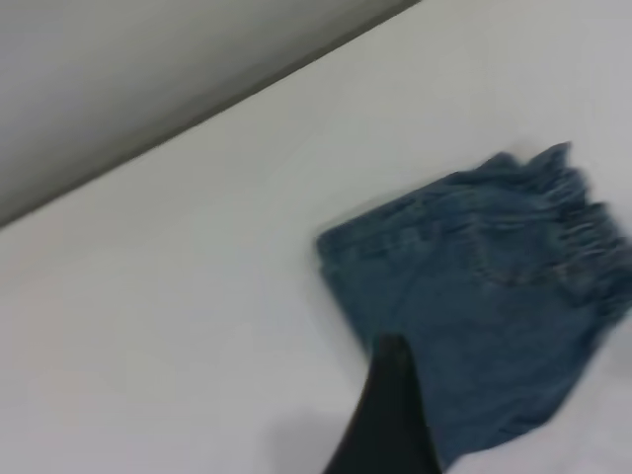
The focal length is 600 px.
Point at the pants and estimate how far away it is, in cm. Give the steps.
Position in the image: (483, 297)
Endpoints: (432, 183), (560, 403)
Apparent span = sqrt((560 - 432)**2 + (403 - 183)**2) = 255 px
Physical span ~ 23.3 cm
Distance = focal length * physical span / apparent span = 600 * 23.3 / 255 = 54.8 cm
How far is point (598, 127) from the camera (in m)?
0.653
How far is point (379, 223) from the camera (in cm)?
57.4
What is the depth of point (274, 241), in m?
0.623
